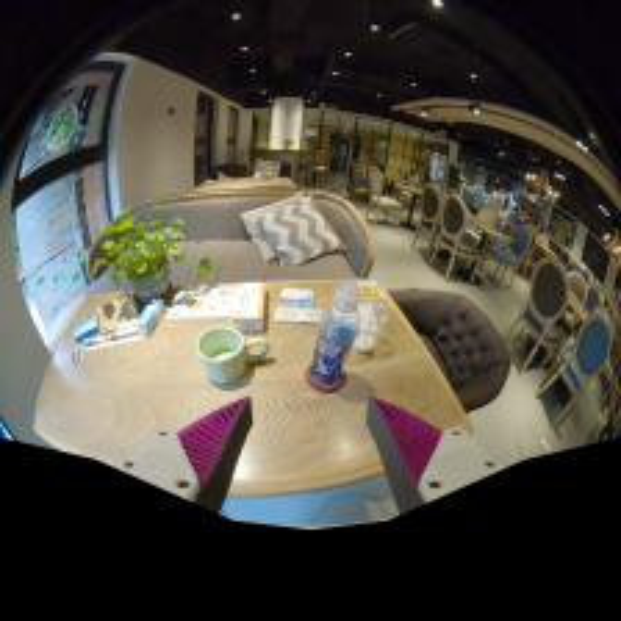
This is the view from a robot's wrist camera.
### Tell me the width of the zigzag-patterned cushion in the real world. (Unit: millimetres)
~462 millimetres

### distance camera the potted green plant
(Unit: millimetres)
~524 millimetres

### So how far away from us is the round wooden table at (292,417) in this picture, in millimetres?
~433 millimetres

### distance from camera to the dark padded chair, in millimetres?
~899 millimetres

